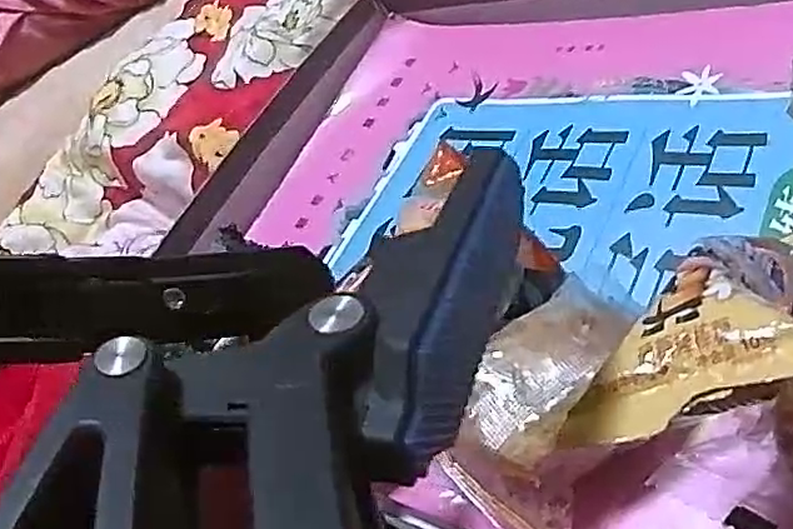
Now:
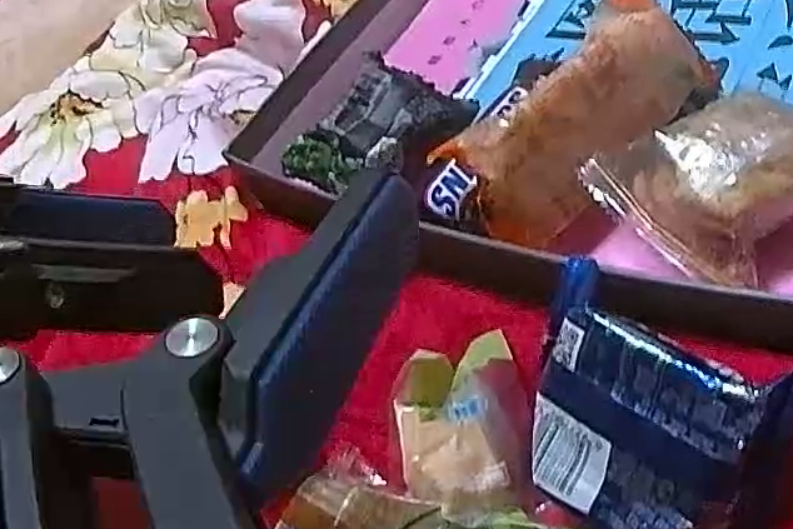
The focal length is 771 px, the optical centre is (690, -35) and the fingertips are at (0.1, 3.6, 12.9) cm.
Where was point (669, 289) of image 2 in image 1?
out of view
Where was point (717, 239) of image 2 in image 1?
[523, 486]
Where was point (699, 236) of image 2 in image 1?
[505, 482]
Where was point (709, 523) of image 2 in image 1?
out of view
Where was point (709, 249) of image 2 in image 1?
[518, 495]
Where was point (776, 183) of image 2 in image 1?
[585, 421]
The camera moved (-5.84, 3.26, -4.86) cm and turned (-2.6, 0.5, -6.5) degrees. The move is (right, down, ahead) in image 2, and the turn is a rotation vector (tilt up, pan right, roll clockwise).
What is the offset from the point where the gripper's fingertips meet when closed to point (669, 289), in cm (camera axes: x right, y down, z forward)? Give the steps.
Match in image 1: out of view, so can't triangulate
Depth by eye ~ 17.4 cm
Right of the camera ~ -0.5 cm
Down from the camera ~ 7.8 cm
Offset = (right, down, depth) - fingertips = (-0.5, 7.8, 17.4) - (0.1, 3.6, 12.9) = (-0.6, 4.2, 4.5) cm
Between the fingers? no
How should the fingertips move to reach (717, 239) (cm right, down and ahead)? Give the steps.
Match in image 1: (523, 486)
Lens distortion: too large to triangulate
Depth by eye ~ 19.4 cm
Right of the camera ~ 0.7 cm
Down from the camera ~ 7.2 cm
Offset = (right, down, depth) - fingertips = (0.7, 7.2, 19.4) - (0.1, 3.6, 12.9) = (0.6, 3.6, 6.5) cm
Between the fingers? no
